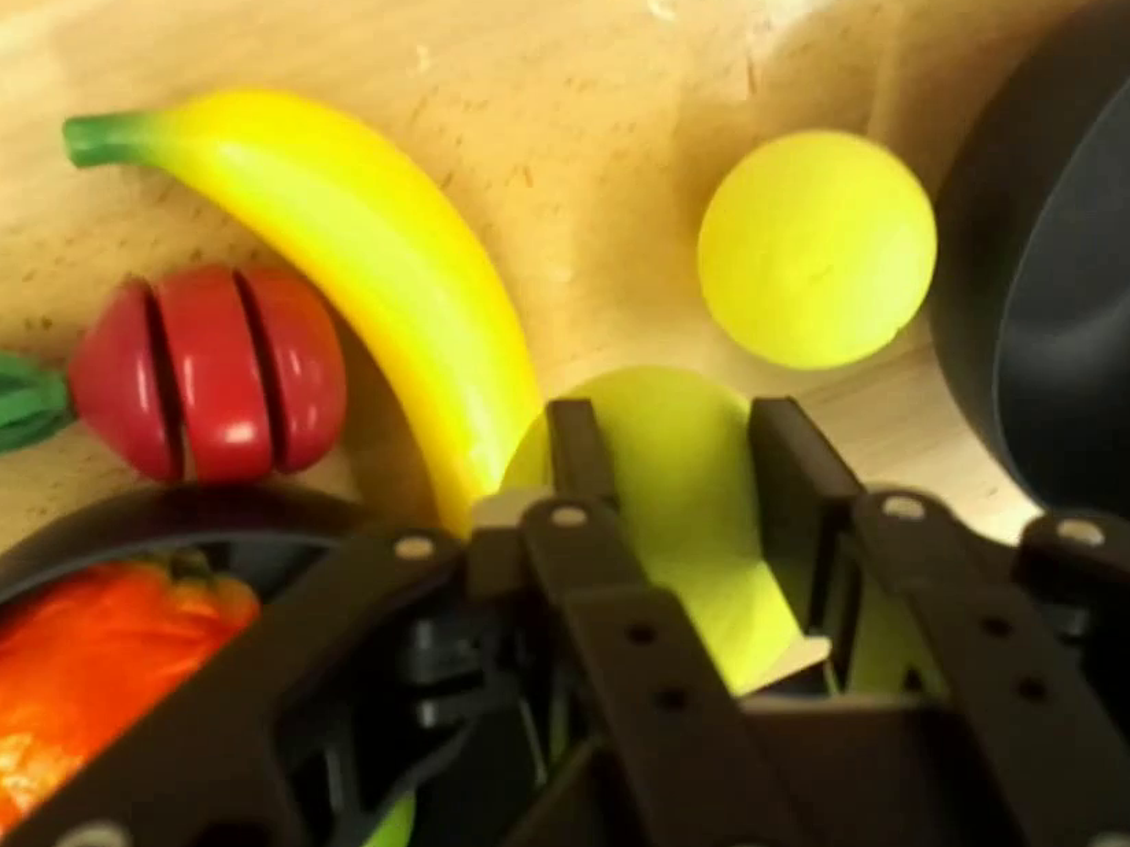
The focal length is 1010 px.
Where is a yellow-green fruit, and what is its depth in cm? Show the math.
Position in the image: (816, 239)
Opposite edges: (698, 250), (934, 250)
Apparent size = 934 - 698 = 236 px
Actual size ≈ 5.4 cm
Distance = focal length · actual size / apparent size = 1010 · 5.4 / 236 = 23.1 cm
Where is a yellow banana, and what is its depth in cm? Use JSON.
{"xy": [273, 154], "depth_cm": 20.4}
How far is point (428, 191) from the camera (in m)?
0.223
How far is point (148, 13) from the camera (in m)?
0.221
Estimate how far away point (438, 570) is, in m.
0.116
